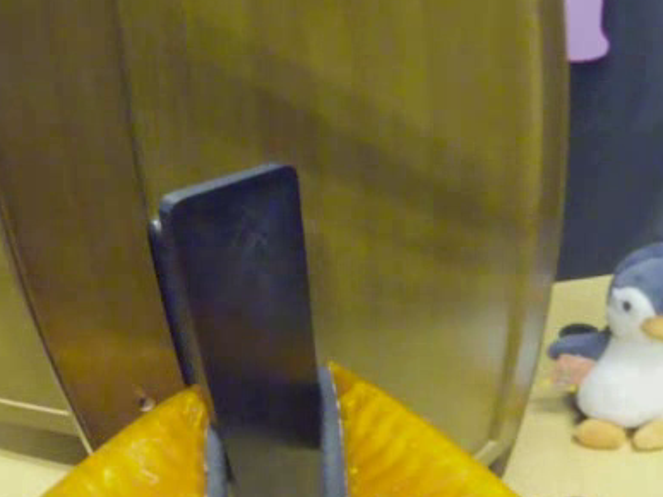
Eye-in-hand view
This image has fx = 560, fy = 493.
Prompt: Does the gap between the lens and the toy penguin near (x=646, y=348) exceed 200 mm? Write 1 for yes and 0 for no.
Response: 1

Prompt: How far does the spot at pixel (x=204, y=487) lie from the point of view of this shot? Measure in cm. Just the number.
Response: 9.7

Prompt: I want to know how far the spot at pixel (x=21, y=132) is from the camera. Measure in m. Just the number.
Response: 0.113

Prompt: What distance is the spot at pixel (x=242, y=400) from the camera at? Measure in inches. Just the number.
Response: 5.0

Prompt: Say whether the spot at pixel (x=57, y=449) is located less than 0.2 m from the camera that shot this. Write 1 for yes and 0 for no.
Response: 0

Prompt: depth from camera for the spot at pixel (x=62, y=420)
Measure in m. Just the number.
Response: 0.436

